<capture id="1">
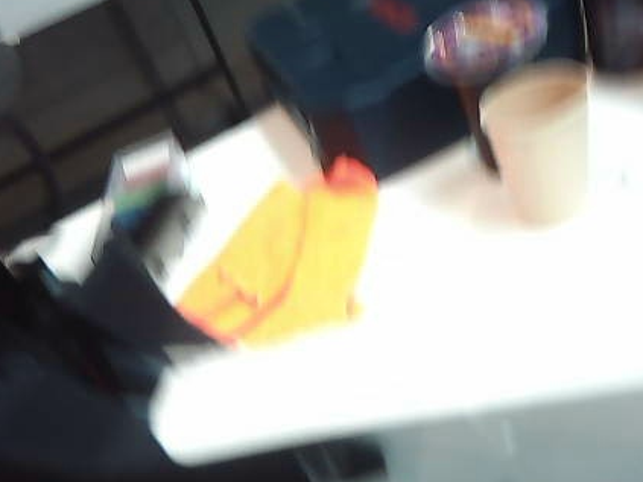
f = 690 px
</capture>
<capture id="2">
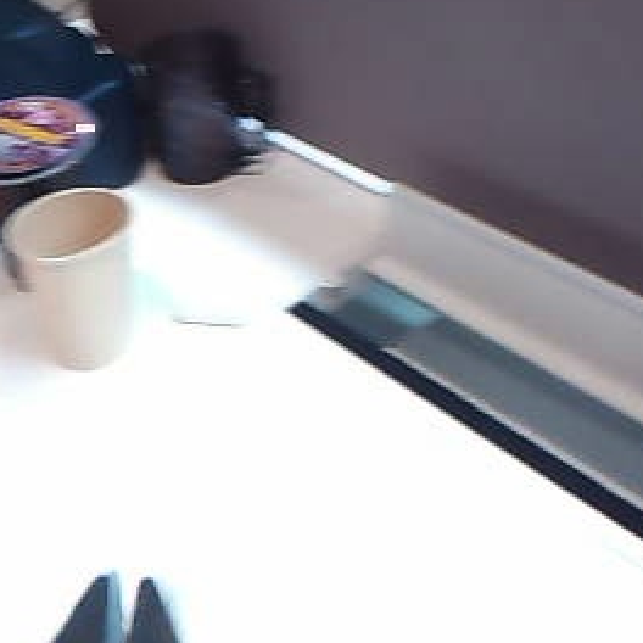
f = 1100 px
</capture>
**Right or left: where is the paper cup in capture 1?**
Right.

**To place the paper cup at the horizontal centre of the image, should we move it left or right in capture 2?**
Right.

